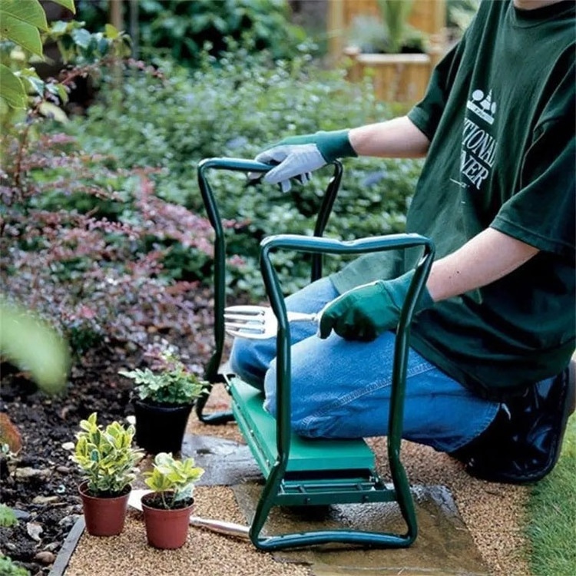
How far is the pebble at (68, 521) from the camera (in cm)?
270.5
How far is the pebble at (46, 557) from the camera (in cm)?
252.7
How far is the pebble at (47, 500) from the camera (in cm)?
283.2
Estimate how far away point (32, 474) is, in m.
2.941
